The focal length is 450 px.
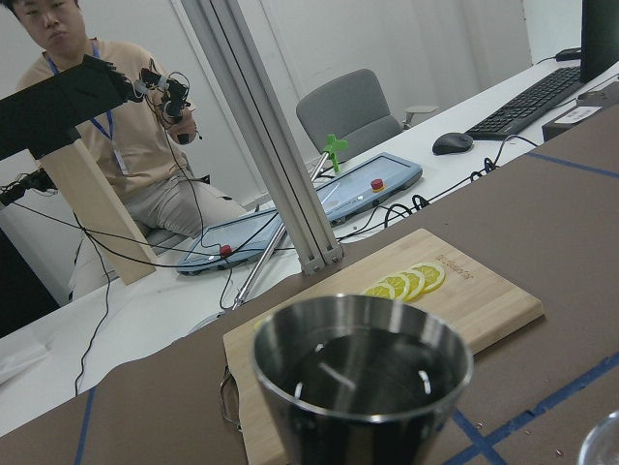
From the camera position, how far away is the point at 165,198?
1.582 metres

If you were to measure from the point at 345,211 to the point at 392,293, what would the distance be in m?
0.523

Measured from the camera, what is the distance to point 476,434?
379 millimetres

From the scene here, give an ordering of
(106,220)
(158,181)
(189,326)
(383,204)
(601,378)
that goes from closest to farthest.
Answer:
1. (601,378)
2. (189,326)
3. (383,204)
4. (106,220)
5. (158,181)

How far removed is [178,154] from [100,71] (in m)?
0.620

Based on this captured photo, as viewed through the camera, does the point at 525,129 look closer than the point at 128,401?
No

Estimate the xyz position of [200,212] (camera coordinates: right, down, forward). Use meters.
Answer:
(-0.363, -0.074, 1.496)

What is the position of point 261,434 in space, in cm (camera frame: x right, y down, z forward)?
(-4.8, 19.8, 44.7)

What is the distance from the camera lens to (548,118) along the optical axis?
1106 millimetres

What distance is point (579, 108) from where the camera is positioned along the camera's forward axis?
0.927 m

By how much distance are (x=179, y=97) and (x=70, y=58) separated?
58.6cm

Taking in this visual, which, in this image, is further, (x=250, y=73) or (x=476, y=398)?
(x=250, y=73)

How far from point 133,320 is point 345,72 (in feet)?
6.700

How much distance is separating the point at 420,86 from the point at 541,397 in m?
2.678

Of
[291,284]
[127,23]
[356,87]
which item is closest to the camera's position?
[291,284]

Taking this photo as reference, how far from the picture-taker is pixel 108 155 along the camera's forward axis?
5.144ft

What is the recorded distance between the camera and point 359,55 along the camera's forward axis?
262.3cm

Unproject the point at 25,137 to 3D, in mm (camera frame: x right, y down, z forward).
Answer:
(-678, -233, 1069)

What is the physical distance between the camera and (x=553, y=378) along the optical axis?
39.4cm

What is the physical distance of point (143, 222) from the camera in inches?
65.11

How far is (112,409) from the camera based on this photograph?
23.91 inches

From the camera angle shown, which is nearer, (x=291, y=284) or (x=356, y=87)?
(x=291, y=284)

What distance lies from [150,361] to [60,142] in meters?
0.702
